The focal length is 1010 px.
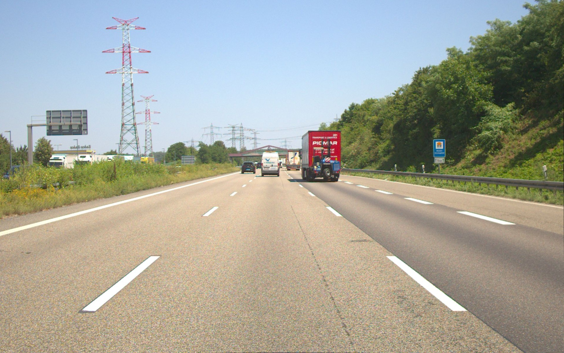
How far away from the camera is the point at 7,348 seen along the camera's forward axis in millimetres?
8221

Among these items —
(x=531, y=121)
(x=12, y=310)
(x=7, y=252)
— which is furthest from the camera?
(x=531, y=121)

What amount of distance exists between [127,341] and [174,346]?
0.52 meters

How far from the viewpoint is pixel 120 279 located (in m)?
12.8

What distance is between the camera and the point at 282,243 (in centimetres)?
1863

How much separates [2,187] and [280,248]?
15253 millimetres

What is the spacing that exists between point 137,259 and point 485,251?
19.1 feet

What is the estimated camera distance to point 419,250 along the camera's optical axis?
56.1 feet

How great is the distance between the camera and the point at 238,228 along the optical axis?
22.4 m

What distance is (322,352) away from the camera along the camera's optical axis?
8.08m

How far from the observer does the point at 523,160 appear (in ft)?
198

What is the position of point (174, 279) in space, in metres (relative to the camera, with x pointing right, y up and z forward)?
(-1.37, -1.36, 13.01)

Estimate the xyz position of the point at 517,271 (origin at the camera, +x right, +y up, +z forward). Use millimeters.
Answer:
(3283, -1347, 13928)

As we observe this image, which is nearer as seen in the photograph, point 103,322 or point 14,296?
point 103,322

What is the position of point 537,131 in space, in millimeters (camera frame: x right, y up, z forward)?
(17697, 2837, 69149)

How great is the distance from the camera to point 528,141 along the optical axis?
67.0 meters

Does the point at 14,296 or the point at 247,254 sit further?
the point at 247,254

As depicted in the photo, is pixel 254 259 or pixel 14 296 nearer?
pixel 14 296

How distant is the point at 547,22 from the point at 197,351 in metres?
75.3

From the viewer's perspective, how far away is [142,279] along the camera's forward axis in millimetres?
13057

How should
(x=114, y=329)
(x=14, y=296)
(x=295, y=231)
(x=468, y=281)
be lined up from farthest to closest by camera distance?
(x=295, y=231) > (x=468, y=281) > (x=14, y=296) > (x=114, y=329)

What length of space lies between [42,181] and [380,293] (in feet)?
76.8

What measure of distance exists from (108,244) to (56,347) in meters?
10.0
